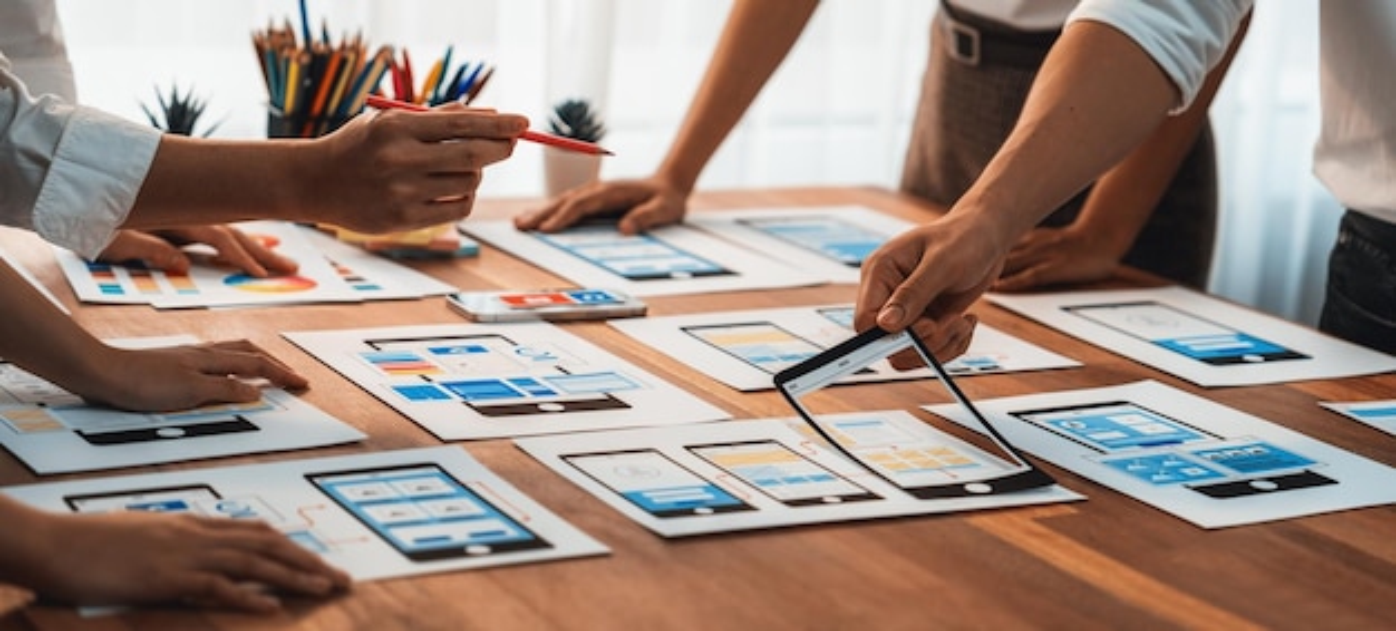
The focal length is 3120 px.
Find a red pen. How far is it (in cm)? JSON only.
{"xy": [527, 132], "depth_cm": 182.8}
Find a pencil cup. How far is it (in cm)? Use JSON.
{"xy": [302, 125], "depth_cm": 232.9}
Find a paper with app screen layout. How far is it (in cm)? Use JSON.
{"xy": [748, 473], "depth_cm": 174.2}
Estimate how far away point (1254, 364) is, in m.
2.055
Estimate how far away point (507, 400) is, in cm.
185.5
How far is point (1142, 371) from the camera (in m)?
2.032
